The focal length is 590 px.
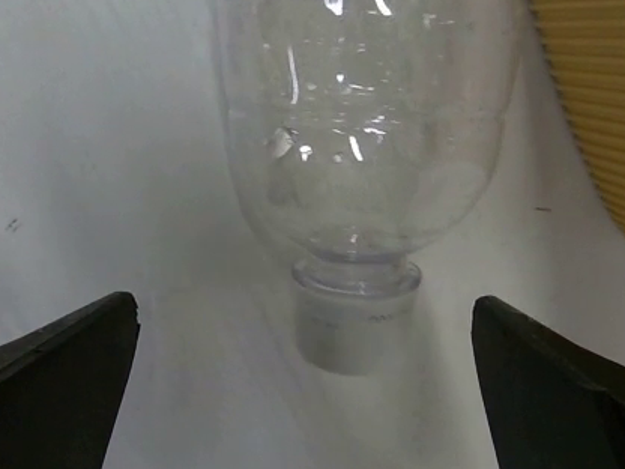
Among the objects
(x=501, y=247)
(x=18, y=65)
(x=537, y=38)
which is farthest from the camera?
(x=501, y=247)

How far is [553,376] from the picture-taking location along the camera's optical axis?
0.09 meters

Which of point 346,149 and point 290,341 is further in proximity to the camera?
point 290,341

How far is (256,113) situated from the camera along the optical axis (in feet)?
0.52

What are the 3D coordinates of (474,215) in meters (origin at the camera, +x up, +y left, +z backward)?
(0.006, -0.052, -0.189)

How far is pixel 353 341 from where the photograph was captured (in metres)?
0.14

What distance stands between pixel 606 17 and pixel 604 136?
0.135 feet

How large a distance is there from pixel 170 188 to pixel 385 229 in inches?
2.30

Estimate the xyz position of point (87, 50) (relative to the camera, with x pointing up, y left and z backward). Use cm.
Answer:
(4.5, 5.4, -14.3)

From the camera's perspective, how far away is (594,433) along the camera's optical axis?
0.08m

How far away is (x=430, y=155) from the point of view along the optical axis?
153 millimetres

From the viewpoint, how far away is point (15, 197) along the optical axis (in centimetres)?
14.9

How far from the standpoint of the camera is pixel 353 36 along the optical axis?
0.14 m

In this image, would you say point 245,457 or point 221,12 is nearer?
point 221,12

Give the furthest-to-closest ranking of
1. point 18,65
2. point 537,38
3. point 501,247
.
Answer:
point 501,247
point 537,38
point 18,65

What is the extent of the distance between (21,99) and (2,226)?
0.03 metres

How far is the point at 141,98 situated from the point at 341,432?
0.12 metres

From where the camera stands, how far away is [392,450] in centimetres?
20.9

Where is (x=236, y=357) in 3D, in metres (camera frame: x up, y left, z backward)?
(-0.037, 0.023, -0.180)

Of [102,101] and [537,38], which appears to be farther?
[537,38]

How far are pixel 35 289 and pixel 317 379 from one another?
89 mm

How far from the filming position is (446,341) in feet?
0.66

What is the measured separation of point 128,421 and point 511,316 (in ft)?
0.38
